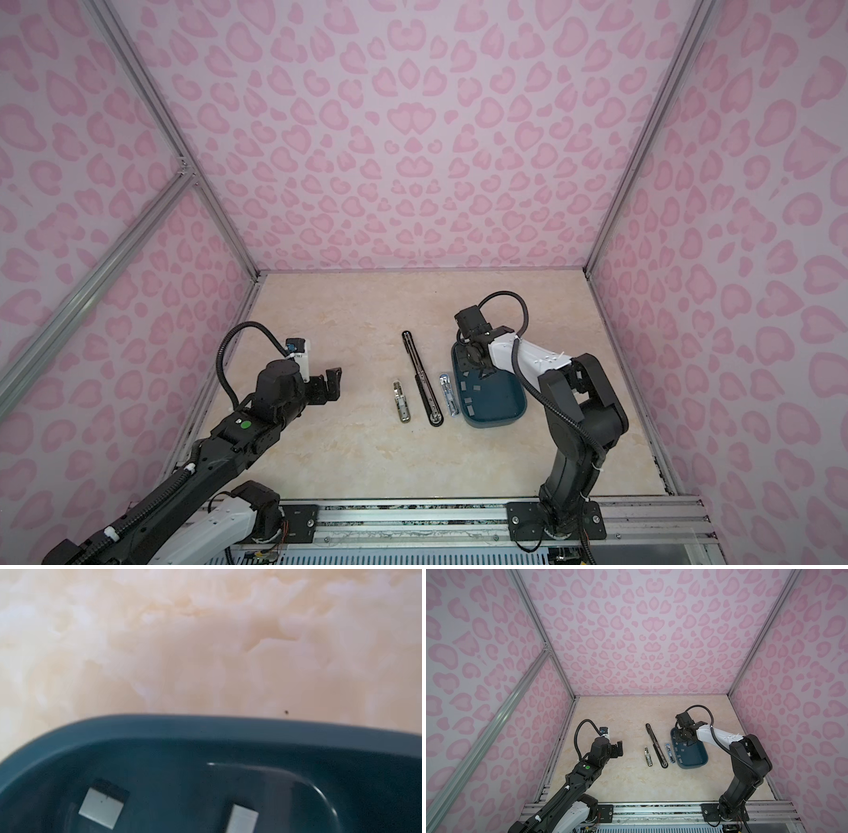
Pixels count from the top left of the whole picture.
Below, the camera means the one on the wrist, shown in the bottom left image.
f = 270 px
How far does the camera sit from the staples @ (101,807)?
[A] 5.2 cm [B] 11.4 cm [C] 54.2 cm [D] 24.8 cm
B

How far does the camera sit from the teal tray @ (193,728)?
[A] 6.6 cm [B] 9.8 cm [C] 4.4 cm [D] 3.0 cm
A

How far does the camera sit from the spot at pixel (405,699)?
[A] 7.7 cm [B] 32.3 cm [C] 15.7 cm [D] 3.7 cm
C

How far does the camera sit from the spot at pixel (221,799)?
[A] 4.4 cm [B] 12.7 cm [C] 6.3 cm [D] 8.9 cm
B

